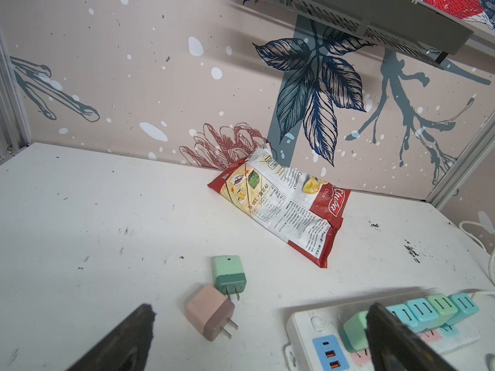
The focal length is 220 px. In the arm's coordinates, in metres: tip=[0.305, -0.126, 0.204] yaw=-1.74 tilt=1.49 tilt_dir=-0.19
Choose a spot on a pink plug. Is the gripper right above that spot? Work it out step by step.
Pink plug: at (208, 310)
Where the gripper would land: below the image
Offset right in the image ≈ -0.014 m
Offset up in the image ≈ 0.095 m
Image right, in the arm's axes = (cos(yaw), sin(yaw)) = (cos(-1.74), sin(-1.74)) = (-0.168, -0.986)
Image up, in the arm's axes = (-sin(yaw), cos(yaw)) = (0.986, -0.168)
Move = offset right × image right + offset up × image up = -0.014 × (-0.168, -0.986) + 0.095 × (0.986, -0.168) = (0.096, -0.002) m
Target = tip + move = (0.305, -0.126) + (0.096, -0.002) = (0.401, -0.128) m
Distance to move = √(0.096² + (-0.002)²) = 0.096 m
Lined up (within 0.02 m)? 0.096 ≥ 0.02, so no
